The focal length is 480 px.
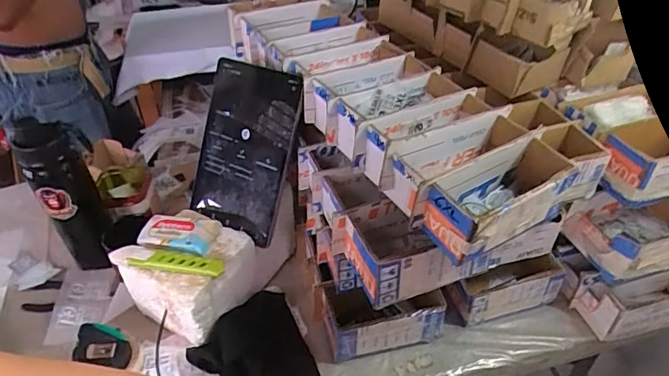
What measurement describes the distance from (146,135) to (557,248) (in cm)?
99.1

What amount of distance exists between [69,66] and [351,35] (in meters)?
0.741

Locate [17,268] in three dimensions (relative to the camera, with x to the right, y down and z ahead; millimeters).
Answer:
(-524, 132, 790)

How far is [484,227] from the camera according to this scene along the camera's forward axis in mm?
445

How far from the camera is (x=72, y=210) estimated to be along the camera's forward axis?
2.290 ft

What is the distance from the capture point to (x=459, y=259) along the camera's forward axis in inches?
19.00

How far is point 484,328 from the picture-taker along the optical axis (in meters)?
0.697

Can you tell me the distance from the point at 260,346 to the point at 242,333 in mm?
37

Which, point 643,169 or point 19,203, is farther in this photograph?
point 19,203

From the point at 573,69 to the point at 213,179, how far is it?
0.597 m

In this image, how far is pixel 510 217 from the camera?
0.472 metres

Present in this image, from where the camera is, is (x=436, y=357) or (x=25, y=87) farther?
(x=25, y=87)

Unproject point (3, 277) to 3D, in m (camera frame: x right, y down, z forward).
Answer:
(-0.538, 0.145, 0.777)

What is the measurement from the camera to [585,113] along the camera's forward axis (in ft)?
2.397

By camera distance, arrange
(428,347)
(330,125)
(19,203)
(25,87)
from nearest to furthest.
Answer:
1. (330,125)
2. (428,347)
3. (19,203)
4. (25,87)

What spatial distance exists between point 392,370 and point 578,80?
52.9 cm

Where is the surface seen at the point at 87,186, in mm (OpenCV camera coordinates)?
(-390, -3, 756)

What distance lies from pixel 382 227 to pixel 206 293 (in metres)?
0.248

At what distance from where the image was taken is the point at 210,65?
51.27 inches

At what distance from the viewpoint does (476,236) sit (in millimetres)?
449

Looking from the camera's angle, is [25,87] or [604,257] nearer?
[604,257]

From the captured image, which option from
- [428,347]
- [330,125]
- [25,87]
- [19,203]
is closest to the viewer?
[330,125]

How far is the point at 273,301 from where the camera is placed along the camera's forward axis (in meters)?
0.718
